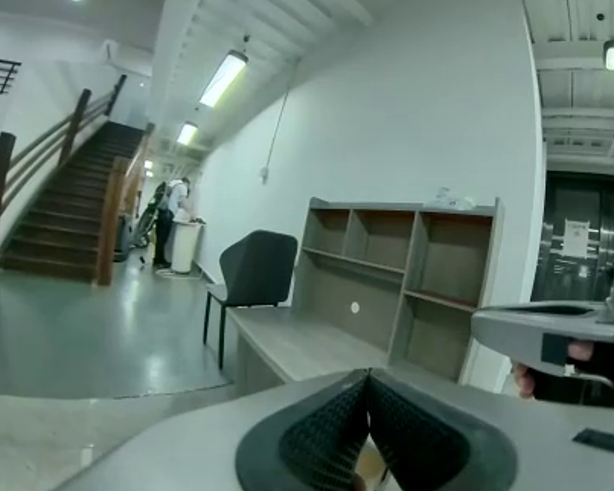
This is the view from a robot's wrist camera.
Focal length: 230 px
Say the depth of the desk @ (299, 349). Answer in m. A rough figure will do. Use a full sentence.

The z-distance from the camera to the desk @ (299, 349) is 0.77 m.

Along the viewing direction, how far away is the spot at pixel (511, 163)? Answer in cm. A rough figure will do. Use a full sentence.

The estimated depth of the spot at pixel (511, 163) from the camera is 55 cm.

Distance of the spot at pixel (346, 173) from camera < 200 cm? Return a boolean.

true

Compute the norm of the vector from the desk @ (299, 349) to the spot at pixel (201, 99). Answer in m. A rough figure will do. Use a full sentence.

The segment joining the desk @ (299, 349) and the spot at pixel (201, 99) has a length of 3.07 m.

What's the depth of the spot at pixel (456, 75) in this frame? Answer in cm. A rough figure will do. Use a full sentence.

The spot at pixel (456, 75) appears at a camera distance of 72 cm.

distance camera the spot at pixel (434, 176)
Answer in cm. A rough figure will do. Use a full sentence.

The depth of the spot at pixel (434, 176) is 77 cm.

